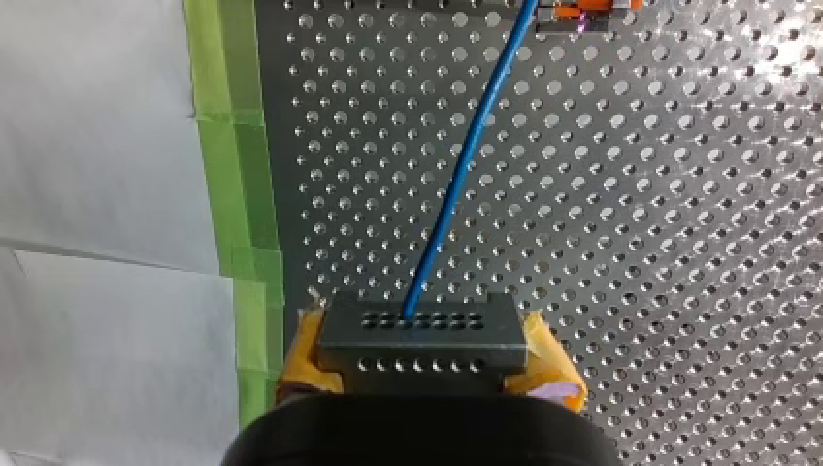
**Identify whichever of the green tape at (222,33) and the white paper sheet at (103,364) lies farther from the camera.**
The white paper sheet

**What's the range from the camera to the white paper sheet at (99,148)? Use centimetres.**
43.8 centimeters

